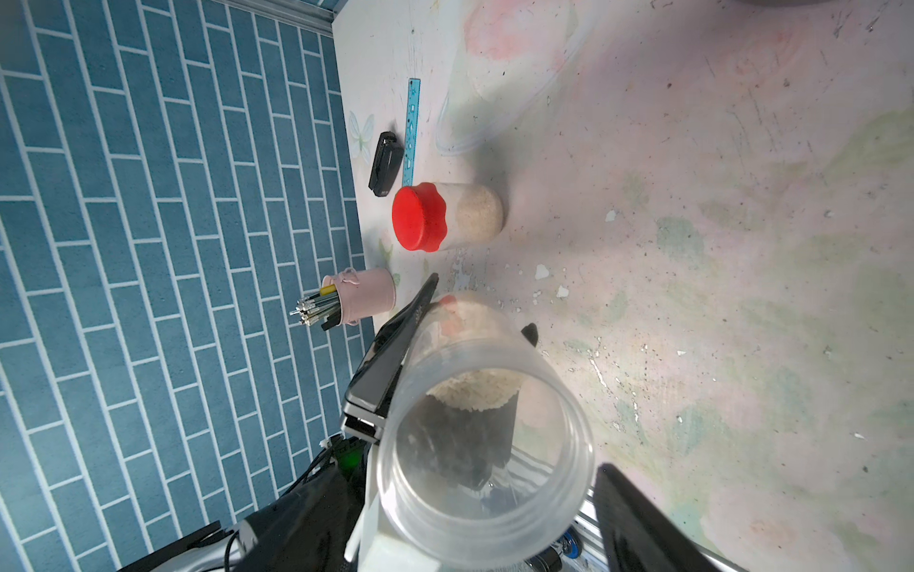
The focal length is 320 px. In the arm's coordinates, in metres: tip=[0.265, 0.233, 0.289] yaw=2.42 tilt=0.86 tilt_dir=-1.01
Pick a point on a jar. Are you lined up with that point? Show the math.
Jar: at (445, 215)
Spot straight below the gripper: (705, 304)
Error right in the picture ~ -0.220 m
Error up in the picture ~ 0.066 m
Picture right, in the arm's axes = (cos(yaw), sin(yaw)) = (cos(2.42), sin(2.42)) = (-0.751, 0.661)
Picture up, in the arm's axes = (-sin(yaw), cos(yaw)) = (-0.661, -0.751)
Move = error right * picture right + error up * picture up = -0.220 * (-0.751, 0.661) + 0.066 * (-0.661, -0.751) = (0.122, -0.195) m
Target = tip + move = (0.265, 0.233) + (0.122, -0.195) = (0.387, 0.038) m
Length of the move = sqrt(0.122**2 + (-0.195)**2) = 0.230 m
Lined up (within 0.02 m)? 0.230 >= 0.02, so no
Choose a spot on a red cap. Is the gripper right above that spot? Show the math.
Red cap: at (420, 227)
Spot straight below the gripper: (705, 304)
Error right in the picture ~ -0.231 m
Error up in the picture ~ 0.054 m
Picture right, in the arm's axes = (cos(yaw), sin(yaw)) = (cos(2.42), sin(2.42)) = (-0.751, 0.661)
Picture up, in the arm's axes = (-sin(yaw), cos(yaw)) = (-0.661, -0.751)
Move = error right * picture right + error up * picture up = -0.231 * (-0.751, 0.661) + 0.054 * (-0.661, -0.751) = (0.138, -0.193) m
Target = tip + move = (0.265, 0.233) + (0.138, -0.193) = (0.403, 0.040) m
Length of the move = sqrt(0.138**2 + (-0.193)**2) = 0.237 m
Lined up (within 0.02 m)? 0.237 >= 0.02, so no
